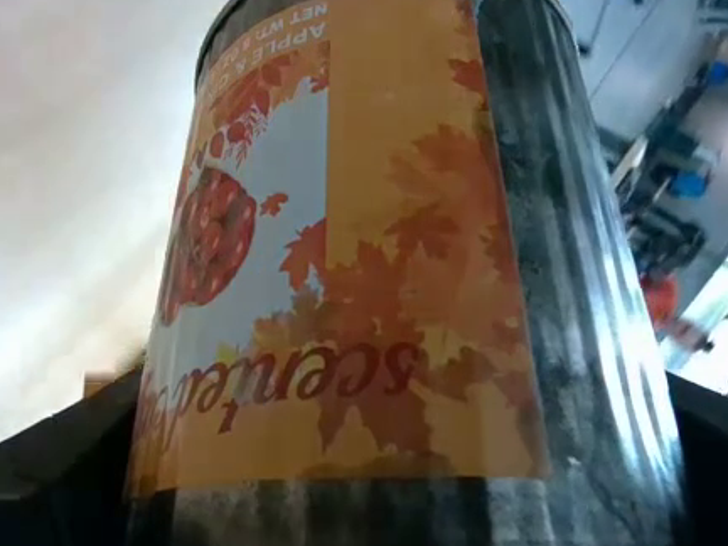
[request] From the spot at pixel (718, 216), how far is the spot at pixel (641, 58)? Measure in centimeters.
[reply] 128.1
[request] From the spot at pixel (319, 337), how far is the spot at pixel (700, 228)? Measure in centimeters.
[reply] 475.1
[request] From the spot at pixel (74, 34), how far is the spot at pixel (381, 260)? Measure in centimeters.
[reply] 28.2
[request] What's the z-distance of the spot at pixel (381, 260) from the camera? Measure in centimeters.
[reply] 6.3
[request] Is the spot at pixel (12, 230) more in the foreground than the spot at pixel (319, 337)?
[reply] no
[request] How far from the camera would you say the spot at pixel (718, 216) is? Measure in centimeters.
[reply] 407.9
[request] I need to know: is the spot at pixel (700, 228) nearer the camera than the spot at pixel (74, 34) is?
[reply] no
